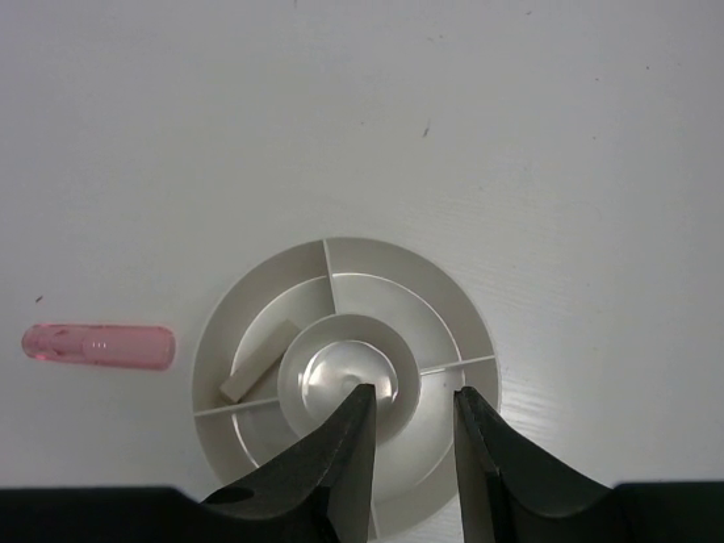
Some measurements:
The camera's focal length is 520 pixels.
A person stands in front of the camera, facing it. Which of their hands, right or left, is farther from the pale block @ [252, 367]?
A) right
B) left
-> B)
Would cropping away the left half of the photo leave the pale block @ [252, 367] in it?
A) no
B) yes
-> A)
